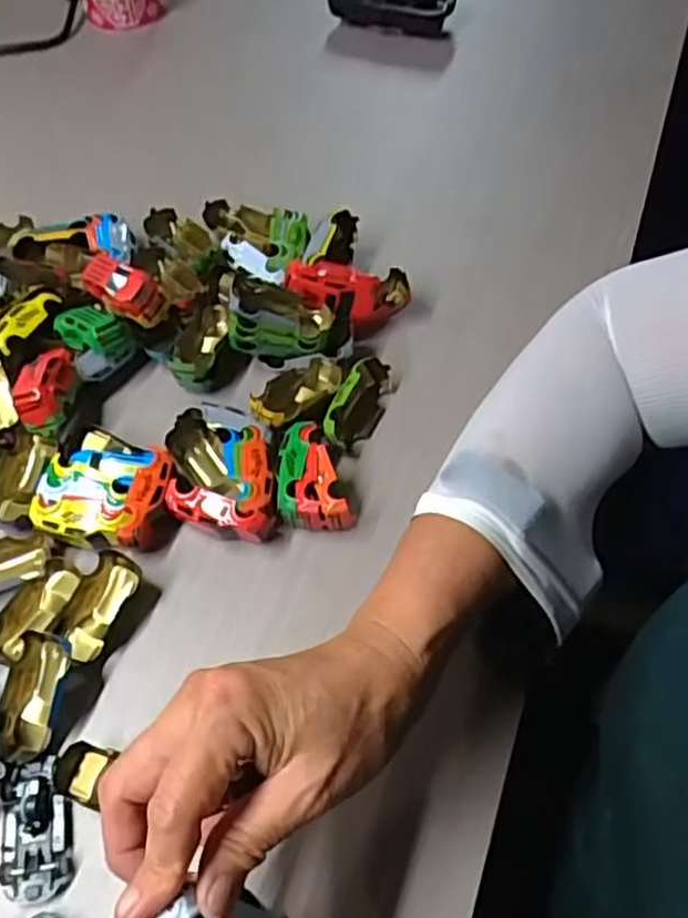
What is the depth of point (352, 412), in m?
0.455
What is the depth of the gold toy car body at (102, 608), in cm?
41.5
